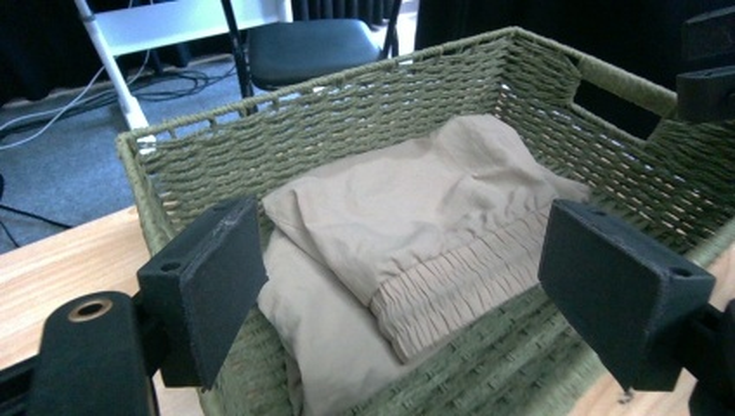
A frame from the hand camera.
what's the real distance point (642, 354) to point (422, 290)
Give it in inches.
7.0
what's the real distance point (299, 44) to point (134, 125)
Give it in inches.
33.8
what's the real distance point (151, 193) to point (4, 227)
Give it in inches.
53.4
